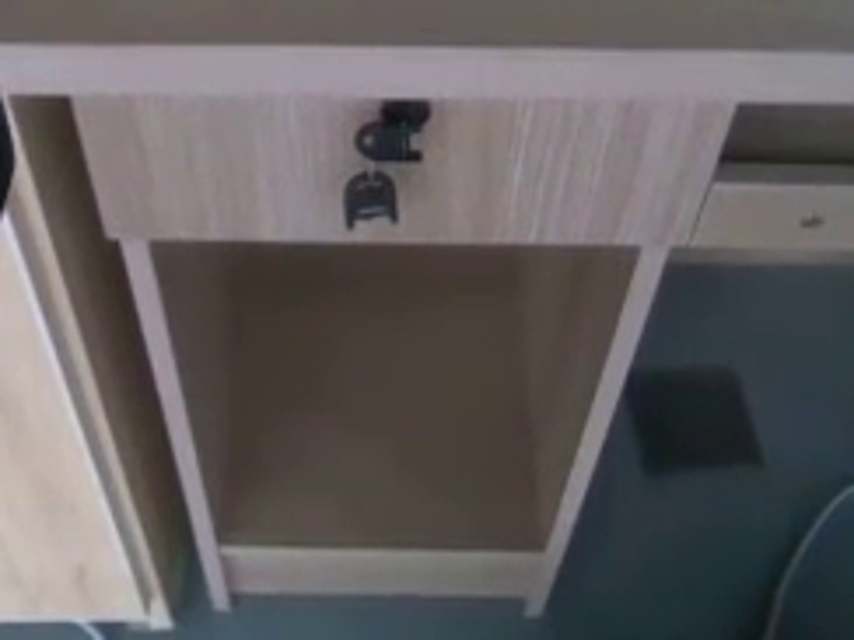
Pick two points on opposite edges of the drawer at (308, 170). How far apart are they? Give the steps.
Actual size ≈ 28.9 cm
Edge pixels: (92, 168), (708, 175)
Apparent size = √((708 − 92)² + (175 − 168)²) = 616 px
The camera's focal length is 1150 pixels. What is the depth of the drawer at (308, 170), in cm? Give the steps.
Depth = focal length × actual size / apparent size = 1150 × 28.9 / 616 = 54.0 cm
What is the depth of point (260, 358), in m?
1.023
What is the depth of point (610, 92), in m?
0.473
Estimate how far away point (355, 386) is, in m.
1.012
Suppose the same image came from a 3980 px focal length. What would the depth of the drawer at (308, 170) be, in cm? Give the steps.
Depth = focal length × actual size / apparent size = 3980 × 28.9 / 616 = 186.7 cm
